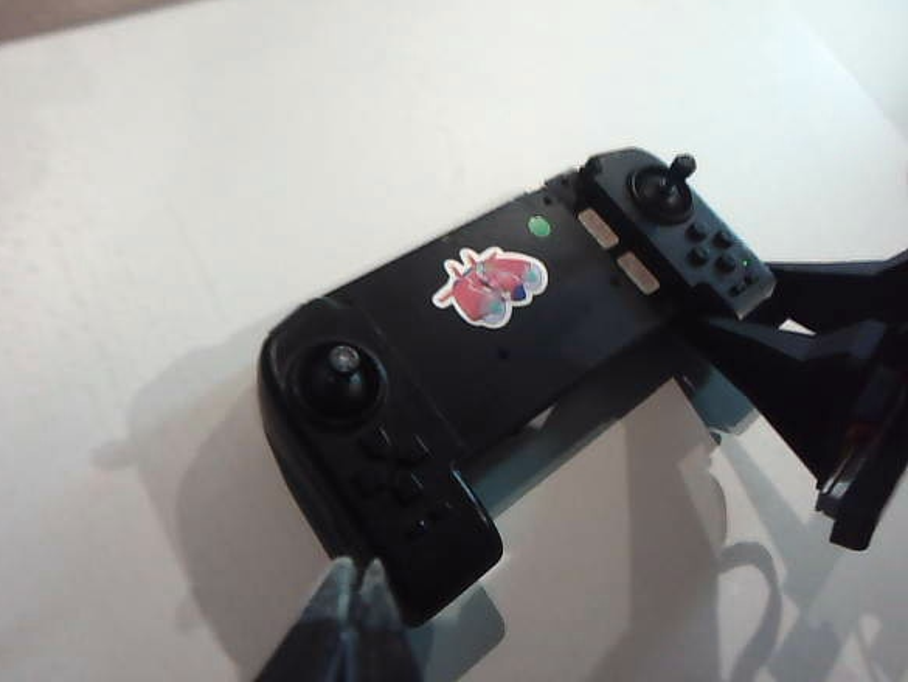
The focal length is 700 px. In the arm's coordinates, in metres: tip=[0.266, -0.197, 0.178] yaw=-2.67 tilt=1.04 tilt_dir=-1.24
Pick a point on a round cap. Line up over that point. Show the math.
Round cap: pixel (339, 378)
Where the gripper would land: (271, 657)
Error right in the image ≈ 0.008 m
Error up in the image ≈ 0.077 m
Image right, in the arm's axes = (cos(yaw), sin(yaw)) = (cos(-2.67), sin(-2.67)) = (-0.891, -0.454)
Image up, in the arm's axes = (-sin(yaw), cos(yaw)) = (0.454, -0.891)
Move = error right × image right + error up × image up = 0.008 × (-0.891, -0.454) + 0.077 × (0.454, -0.891) = (0.028, -0.072) m
Target = tip + move = (0.266, -0.197) + (0.028, -0.072) = (0.294, -0.269) m
Distance to move = √(0.028² + (-0.072)²) = 0.077 m
Lined up before moving (within 0.02 m)? 0.077 ≥ 0.02, so no
